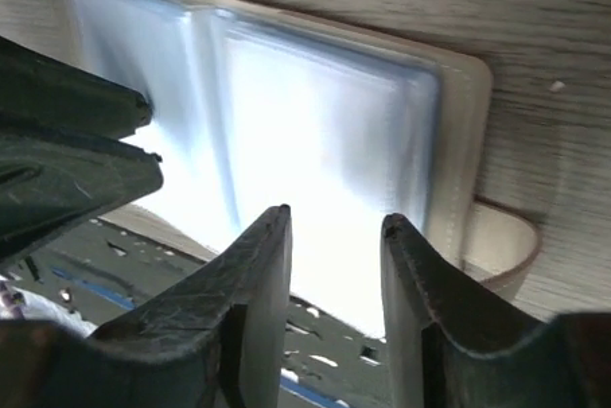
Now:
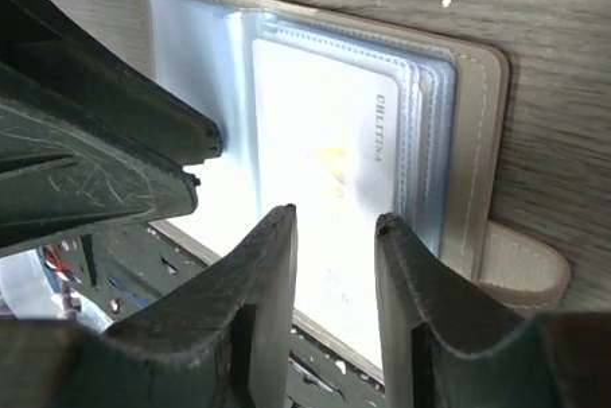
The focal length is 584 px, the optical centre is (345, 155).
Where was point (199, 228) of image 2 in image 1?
[145, 211]
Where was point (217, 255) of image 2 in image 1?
[168, 233]
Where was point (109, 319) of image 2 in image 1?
[63, 309]
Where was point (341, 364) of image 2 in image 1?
[313, 310]
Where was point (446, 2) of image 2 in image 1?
out of view
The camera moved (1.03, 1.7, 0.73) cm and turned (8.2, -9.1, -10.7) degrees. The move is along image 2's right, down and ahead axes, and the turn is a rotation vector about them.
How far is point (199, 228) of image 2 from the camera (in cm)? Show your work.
In image 1: (145, 211)
Lens distortion: small
Corrected for the turn = (145, 211) rotated by (-8.2, 9.1, 10.7) degrees = (227, 263)
Parallax in y = 263 − 228 = 35 px
Pixels from centre = 263 − 155 = 108 px
Depth = (focal length × move down − pixels from centre × move ahead) ÷ parallax = (584 × 1.7 − 108 × 0.73) ÷ 35 = (992.8 − 78.84) ÷ 35 = 913.96 ÷ 35 = 26.1 cm
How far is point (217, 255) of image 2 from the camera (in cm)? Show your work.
In image 1: (168, 233)
Lens distortion: small
Corrected for the turn = (168, 233) rotated by (-8.2, 9.1, 10.7) degrees = (243, 290)
Parallax in y = 290 − 255 = 35 px
Pixels from centre = 290 − 155 = 135 px
Depth = (focal length × move down − pixels from centre × move ahead) ÷ parallax = (584 × 1.7 − 135 × 0.73) ÷ 35 = (992.8 − 98.55) ÷ 35 = 894.25 ÷ 35 = 25.6 cm
